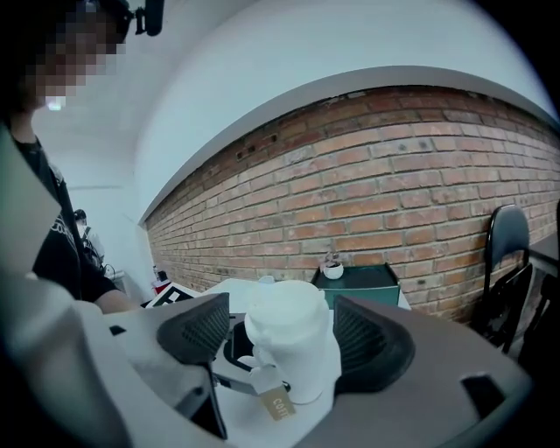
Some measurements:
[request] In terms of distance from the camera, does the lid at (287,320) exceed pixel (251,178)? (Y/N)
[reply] N
